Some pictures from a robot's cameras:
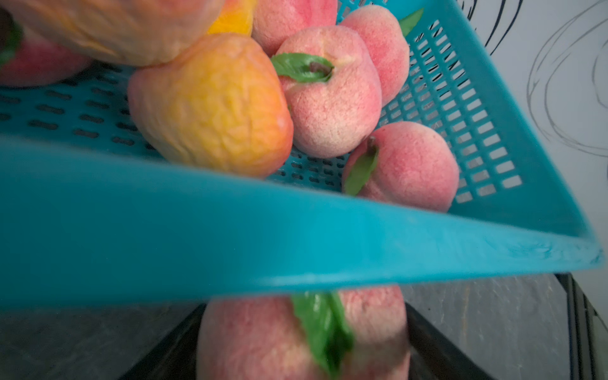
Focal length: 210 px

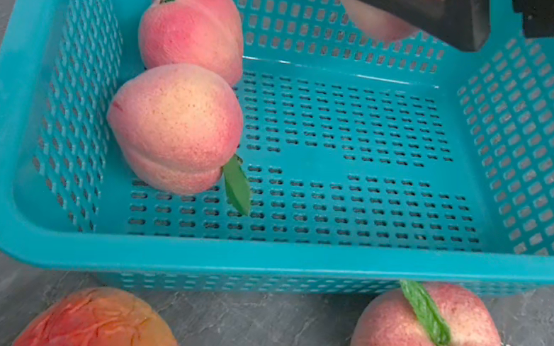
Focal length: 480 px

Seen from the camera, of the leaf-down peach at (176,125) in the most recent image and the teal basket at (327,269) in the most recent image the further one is the leaf-down peach.
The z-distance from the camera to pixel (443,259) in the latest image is 20.9 centimeters.
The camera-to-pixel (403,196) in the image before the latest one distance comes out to 12.9 centimeters.
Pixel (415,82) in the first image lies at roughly 20.7 centimeters from the camera.
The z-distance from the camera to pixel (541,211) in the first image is 12.5 centimeters.
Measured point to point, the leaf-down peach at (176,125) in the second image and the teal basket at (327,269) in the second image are 11.7 centimeters apart.
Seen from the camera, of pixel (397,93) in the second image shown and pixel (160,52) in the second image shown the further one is pixel (397,93) in the second image shown.
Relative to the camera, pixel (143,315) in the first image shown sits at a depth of 9.6 centimeters.
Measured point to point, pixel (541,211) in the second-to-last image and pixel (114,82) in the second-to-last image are 26.3 centimeters apart.
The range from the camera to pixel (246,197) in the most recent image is 28.1 centimeters.
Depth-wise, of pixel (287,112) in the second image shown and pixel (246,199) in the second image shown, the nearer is pixel (246,199) in the second image shown.
